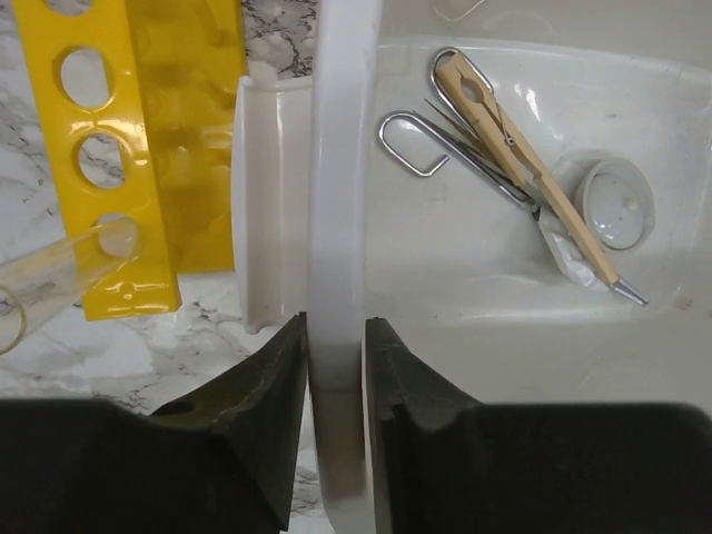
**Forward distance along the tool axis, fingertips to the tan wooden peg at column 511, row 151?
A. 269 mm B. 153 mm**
B

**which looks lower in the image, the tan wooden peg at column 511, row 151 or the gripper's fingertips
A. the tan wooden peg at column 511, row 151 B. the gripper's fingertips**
B

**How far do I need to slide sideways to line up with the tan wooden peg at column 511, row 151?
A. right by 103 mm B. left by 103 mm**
A

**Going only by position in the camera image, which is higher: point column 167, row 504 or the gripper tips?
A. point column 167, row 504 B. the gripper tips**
B

